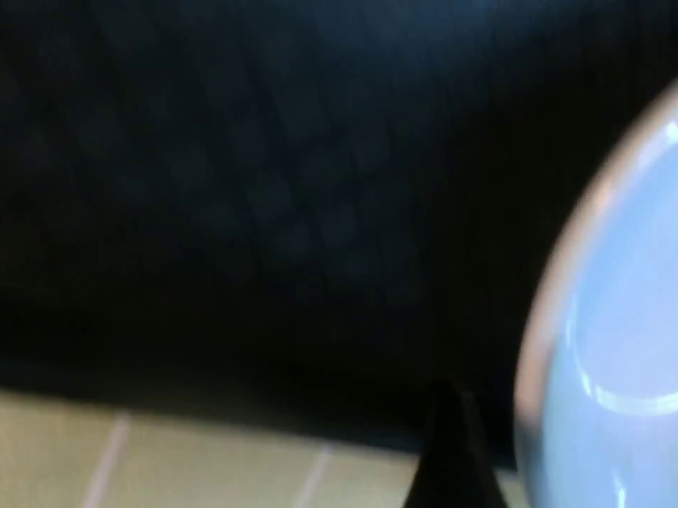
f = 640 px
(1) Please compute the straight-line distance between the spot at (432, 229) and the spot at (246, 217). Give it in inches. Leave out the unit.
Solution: 1.6
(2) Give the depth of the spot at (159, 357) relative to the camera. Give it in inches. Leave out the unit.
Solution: 4.9
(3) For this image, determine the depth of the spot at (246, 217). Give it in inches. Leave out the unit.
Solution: 4.7
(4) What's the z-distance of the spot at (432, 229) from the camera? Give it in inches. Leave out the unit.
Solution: 5.3
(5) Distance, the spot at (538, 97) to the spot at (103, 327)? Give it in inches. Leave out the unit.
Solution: 3.8
